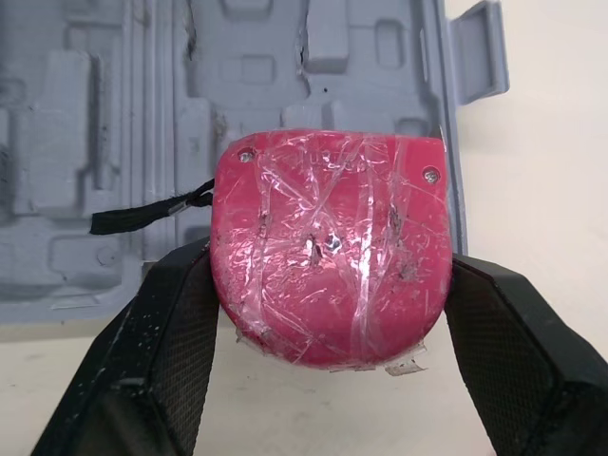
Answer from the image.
point (x=199, y=142) or the tape measure @ (x=328, y=257) farther away	point (x=199, y=142)
depth of point (x=376, y=204) (centimetres)	8.7
range to point (x=142, y=306) (centimetres)	6.7
lens-to-point (x=333, y=136) distance (centimetres)	9.1
point (x=78, y=52) camera range (centimetres)	14.0
point (x=114, y=15) camera distance (centimetres)	14.9
